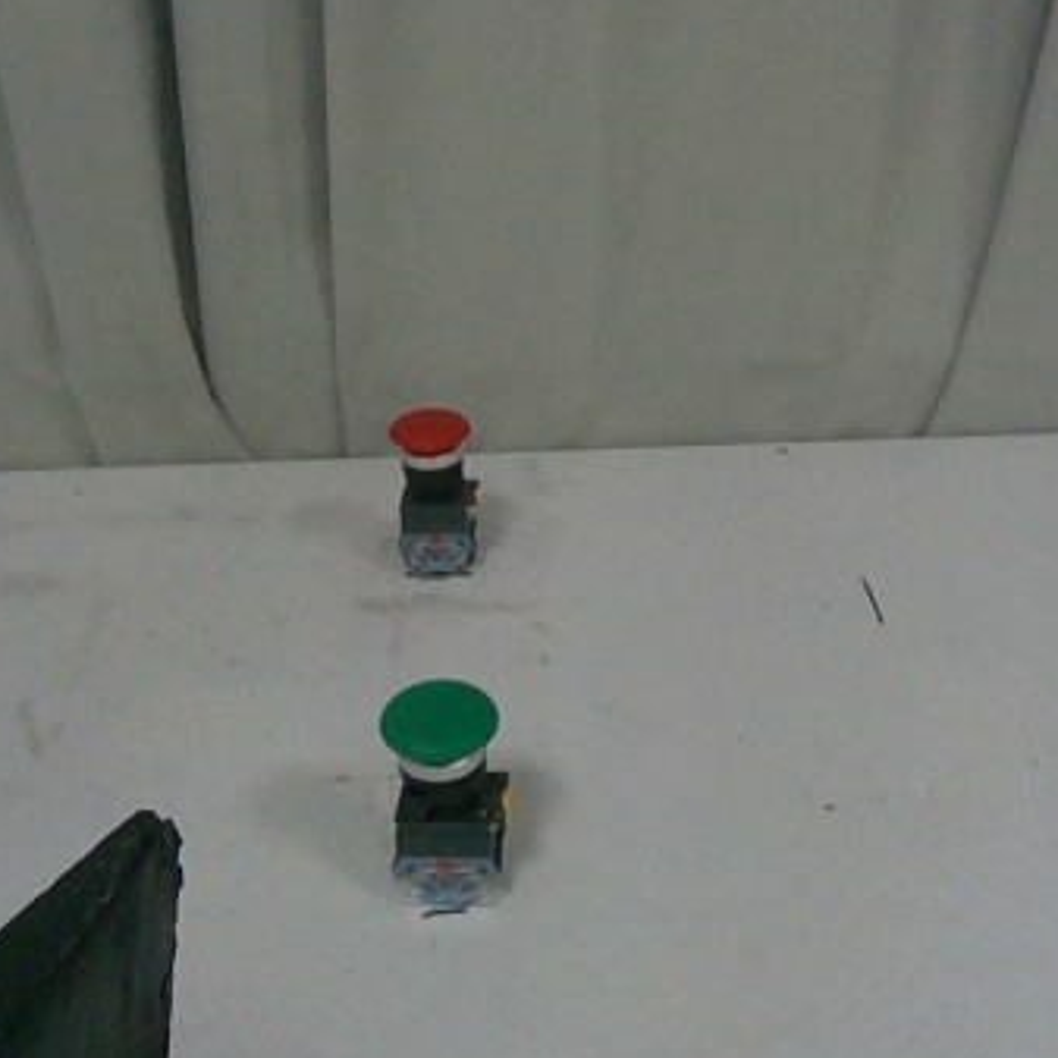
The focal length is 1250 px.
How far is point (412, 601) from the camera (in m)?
0.60
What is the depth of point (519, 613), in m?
0.59
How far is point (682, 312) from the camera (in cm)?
66.9
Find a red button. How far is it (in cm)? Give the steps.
Location: (434, 428)
Edge pixels: (390, 434), (469, 434)
Span in pixels = 469 - 390 = 79 px
True span: about 3.7 cm
Depth = focal length * true span / span in pixels = 1250 * 3.7 / 79 = 58.5 cm
